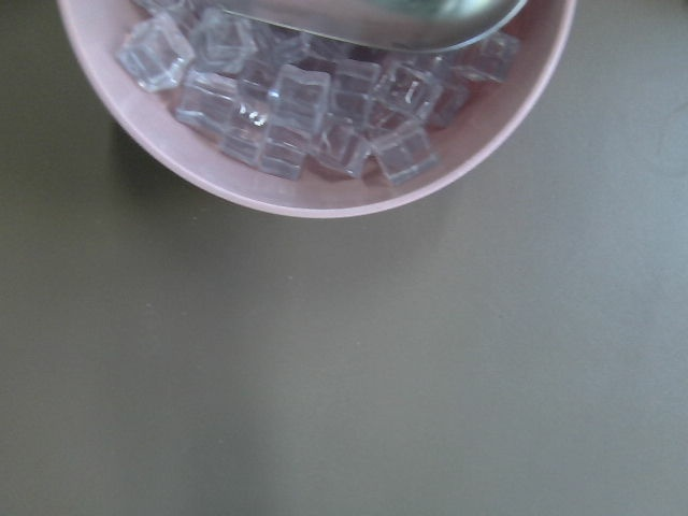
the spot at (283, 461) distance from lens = 31 centimetres
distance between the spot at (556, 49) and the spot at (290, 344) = 21 centimetres
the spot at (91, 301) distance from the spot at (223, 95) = 15 centimetres
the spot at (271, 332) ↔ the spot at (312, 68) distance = 15 centimetres
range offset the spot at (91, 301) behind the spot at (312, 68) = 6 centimetres
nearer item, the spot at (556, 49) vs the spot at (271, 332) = the spot at (556, 49)
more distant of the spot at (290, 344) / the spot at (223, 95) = the spot at (290, 344)
